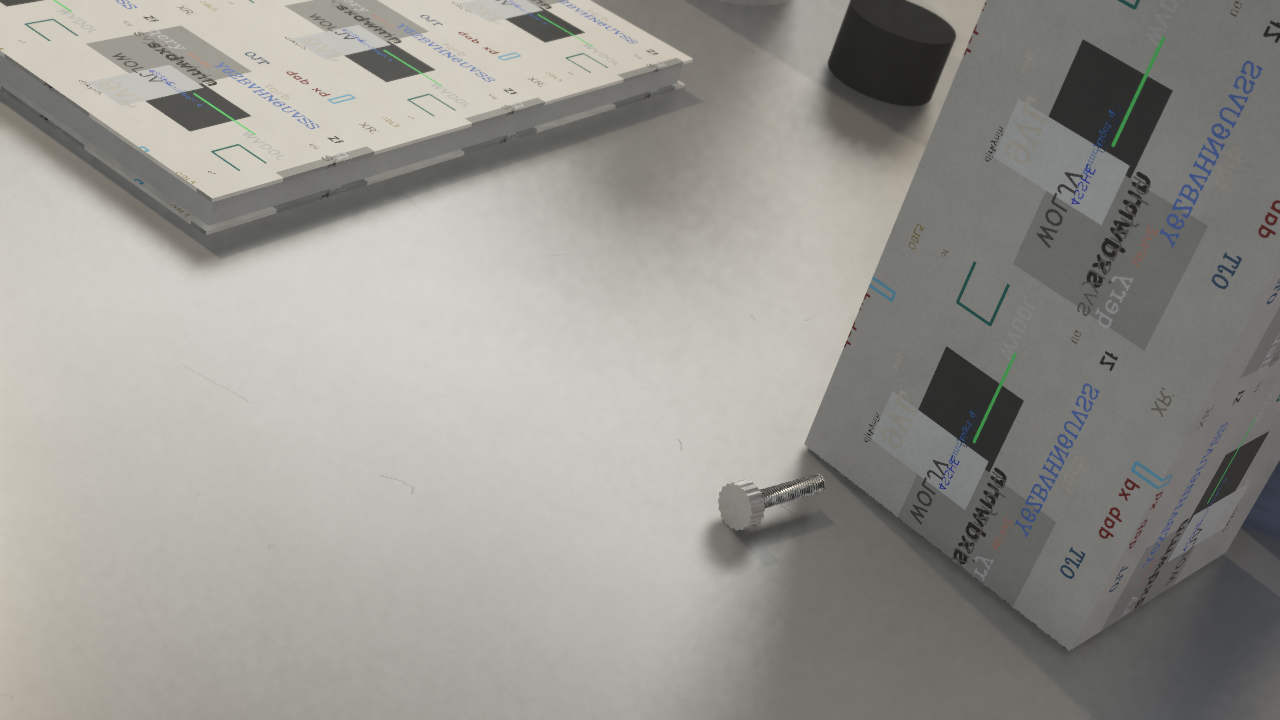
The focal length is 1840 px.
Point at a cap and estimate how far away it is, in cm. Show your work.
Position in the image: (891, 50)
Opposite edges: (840, 29), (942, 70)
Span in pixels = √((942 - 840)² + (70 - 29)²) = 110 px
Physical span ≈ 3.4 cm
Depth = focal length × physical span / span in pixels = 1840 × 3.4 / 110 = 56.9 cm
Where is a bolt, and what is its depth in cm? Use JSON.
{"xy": [753, 501], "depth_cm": 36.0}
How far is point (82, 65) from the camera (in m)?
0.43
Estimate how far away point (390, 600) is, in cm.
31.8
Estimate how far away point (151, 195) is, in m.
0.41
